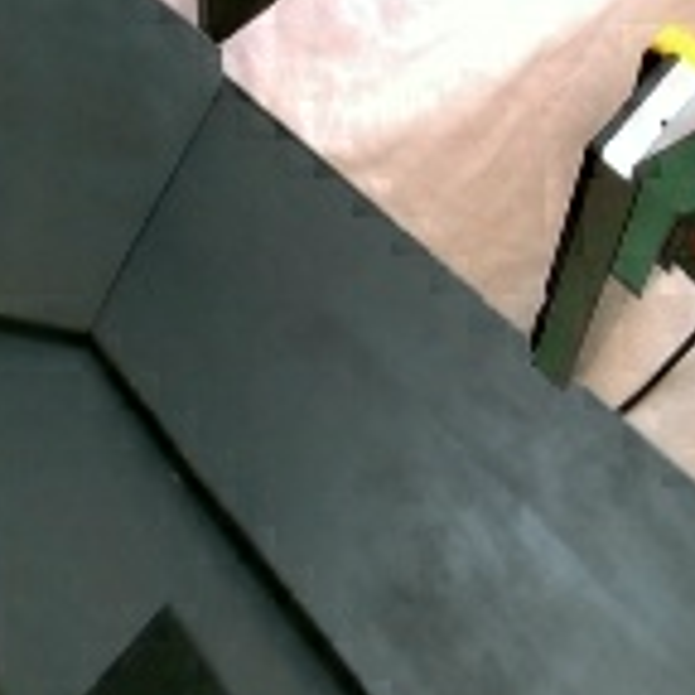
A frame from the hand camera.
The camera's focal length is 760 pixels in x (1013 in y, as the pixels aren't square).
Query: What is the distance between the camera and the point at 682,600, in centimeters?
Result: 38.9
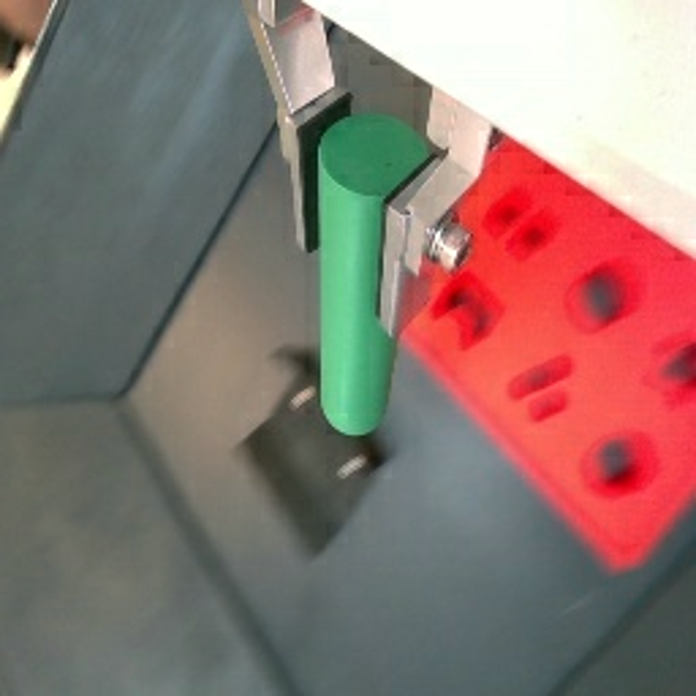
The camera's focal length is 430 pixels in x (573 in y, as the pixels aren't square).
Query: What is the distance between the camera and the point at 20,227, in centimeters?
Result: 46.4
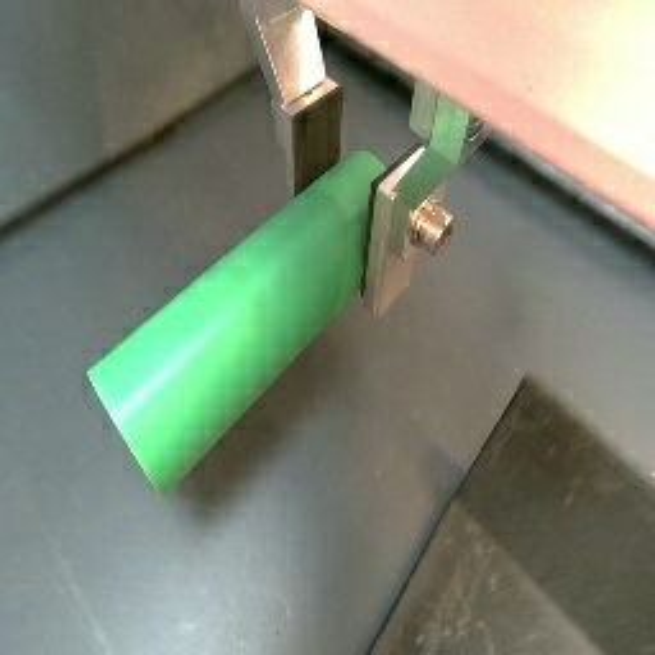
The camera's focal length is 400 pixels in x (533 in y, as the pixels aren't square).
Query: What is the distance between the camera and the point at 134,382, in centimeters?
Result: 11.2
